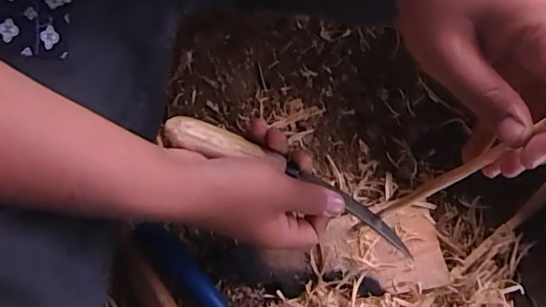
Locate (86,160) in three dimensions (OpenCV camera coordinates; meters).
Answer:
(-0.105, 0.004, 0.284)

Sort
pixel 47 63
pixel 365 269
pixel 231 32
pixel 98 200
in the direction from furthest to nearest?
pixel 231 32 > pixel 365 269 > pixel 47 63 > pixel 98 200

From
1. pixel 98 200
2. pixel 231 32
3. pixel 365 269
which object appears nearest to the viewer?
pixel 98 200

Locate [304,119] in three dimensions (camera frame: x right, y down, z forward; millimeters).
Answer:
(31, -33, 483)

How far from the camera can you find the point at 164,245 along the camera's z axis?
0.447 m

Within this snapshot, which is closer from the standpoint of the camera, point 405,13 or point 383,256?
point 405,13

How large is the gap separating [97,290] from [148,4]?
206 mm

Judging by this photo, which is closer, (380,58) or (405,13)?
(405,13)

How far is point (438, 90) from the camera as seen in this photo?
0.505m

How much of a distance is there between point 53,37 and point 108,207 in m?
0.120

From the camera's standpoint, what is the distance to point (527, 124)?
246 millimetres

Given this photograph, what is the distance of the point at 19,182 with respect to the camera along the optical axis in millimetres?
269

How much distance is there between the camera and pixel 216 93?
48.8cm

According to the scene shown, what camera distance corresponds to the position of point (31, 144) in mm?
269

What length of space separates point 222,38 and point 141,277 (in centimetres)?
23.9

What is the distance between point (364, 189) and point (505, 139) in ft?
0.732

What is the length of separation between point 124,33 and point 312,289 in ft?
0.854

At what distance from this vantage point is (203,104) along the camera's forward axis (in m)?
0.486

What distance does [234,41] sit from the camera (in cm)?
49.9

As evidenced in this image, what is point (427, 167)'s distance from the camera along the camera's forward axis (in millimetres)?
480

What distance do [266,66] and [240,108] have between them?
0.051 metres

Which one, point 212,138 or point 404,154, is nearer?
point 212,138

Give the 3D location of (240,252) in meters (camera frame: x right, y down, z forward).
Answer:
(-0.029, 0.091, 0.450)
